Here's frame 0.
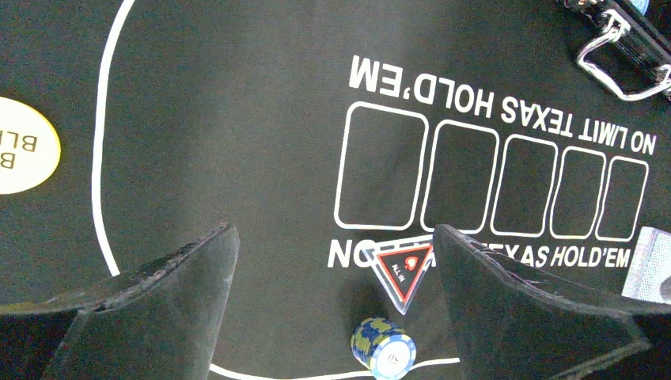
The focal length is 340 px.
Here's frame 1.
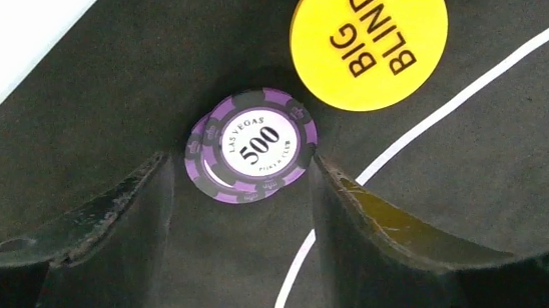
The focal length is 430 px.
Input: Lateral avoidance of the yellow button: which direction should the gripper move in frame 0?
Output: Right
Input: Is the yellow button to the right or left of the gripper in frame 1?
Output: Right
